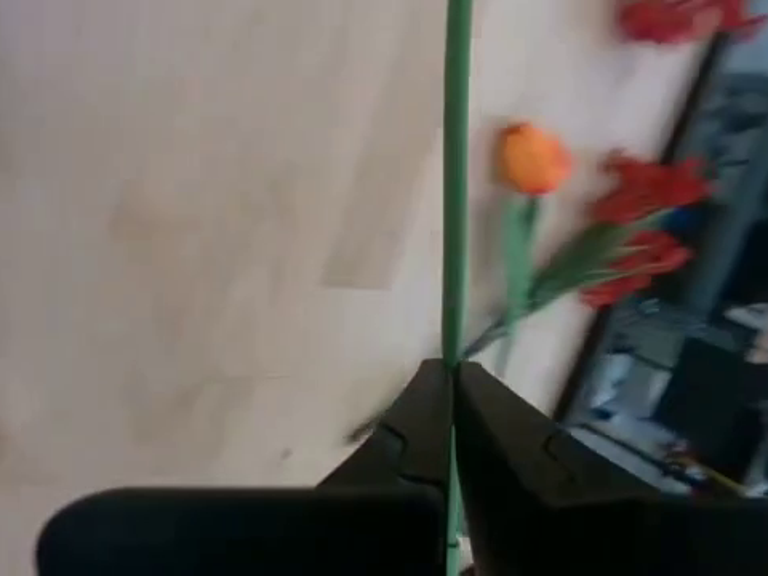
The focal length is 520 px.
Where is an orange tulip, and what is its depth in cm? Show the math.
Location: (535, 152)
Edge pixels: (500, 159), (572, 159)
Apparent size = 572 − 500 = 72 px
Real size ≈ 4.1 cm
Depth = focal length × real size ÷ apparent size = 520 × 4.1 ÷ 72 = 29.6 cm
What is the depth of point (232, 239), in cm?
19.7
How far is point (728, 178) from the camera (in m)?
2.41
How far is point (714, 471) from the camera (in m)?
2.58
